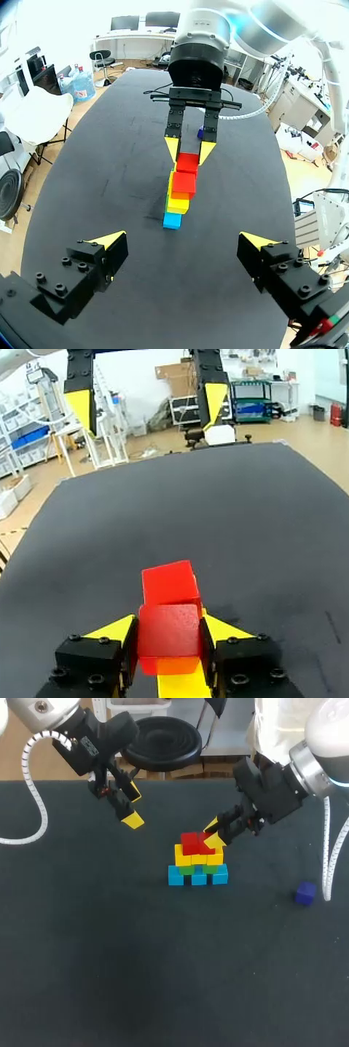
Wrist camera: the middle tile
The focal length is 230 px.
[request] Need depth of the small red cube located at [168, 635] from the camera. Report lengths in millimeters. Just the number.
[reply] 94
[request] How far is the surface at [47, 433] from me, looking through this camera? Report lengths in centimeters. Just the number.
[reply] 365.6
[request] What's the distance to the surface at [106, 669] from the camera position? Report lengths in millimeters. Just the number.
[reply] 64
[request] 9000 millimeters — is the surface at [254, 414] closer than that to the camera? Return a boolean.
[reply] true
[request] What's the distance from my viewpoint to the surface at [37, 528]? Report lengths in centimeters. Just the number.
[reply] 44.1
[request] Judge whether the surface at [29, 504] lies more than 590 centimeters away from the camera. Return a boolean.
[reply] false
